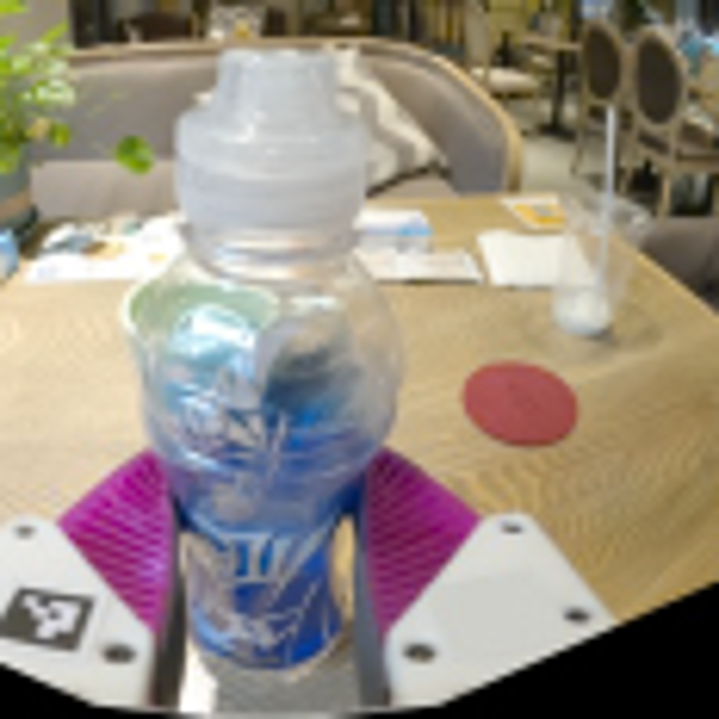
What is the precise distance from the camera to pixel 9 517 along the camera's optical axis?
25.9 cm

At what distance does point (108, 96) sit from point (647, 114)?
248.8 cm

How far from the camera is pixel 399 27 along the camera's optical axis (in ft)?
17.849

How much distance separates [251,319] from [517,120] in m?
4.717

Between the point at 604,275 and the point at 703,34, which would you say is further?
the point at 703,34

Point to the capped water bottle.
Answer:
(263, 350)

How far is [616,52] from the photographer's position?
2.339 meters

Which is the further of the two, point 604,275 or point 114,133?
point 114,133

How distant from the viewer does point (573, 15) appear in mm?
5549

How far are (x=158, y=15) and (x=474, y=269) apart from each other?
3.419m

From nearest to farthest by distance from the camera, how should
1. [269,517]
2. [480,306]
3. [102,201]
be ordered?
[269,517] < [480,306] < [102,201]

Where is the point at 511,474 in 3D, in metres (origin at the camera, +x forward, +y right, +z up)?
(0.332, 0.097, -0.076)

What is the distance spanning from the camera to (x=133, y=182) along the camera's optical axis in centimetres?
123.1

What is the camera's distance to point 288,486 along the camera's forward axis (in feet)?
0.342

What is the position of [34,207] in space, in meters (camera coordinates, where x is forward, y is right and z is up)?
(0.543, -0.386, 0.167)

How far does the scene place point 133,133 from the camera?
4.352 ft

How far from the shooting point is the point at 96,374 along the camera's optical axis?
14.70 inches

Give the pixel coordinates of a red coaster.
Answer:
[517, 405]

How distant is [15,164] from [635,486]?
2.076 feet
